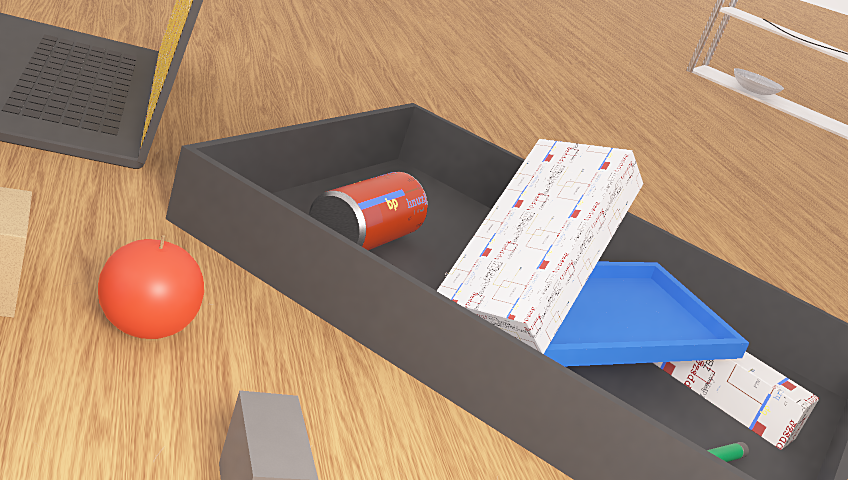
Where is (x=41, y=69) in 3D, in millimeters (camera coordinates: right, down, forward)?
(-429, -191, 1074)

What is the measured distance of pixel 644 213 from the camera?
1329 millimetres

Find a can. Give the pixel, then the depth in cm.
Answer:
[373, 209], 89.9 cm

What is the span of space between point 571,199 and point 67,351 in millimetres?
413

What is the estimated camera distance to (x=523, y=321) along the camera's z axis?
0.74m

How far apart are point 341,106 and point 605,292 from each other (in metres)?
0.55

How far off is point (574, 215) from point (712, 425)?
237mm

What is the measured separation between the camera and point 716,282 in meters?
1.03

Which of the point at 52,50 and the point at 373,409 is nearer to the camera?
the point at 373,409

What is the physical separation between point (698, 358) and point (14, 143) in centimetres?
67.0

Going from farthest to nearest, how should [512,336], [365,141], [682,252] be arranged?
1. [365,141]
2. [682,252]
3. [512,336]

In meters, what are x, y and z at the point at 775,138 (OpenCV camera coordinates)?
(0.748, -0.216, 2.040)

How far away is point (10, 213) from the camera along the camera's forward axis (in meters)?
0.68

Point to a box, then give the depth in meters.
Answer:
[544, 238], 0.788 meters

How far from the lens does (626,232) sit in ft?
3.52

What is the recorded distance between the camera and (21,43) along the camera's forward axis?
1128mm

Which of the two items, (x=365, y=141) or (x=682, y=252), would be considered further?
(x=365, y=141)

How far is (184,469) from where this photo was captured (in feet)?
1.98

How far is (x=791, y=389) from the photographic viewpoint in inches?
33.80
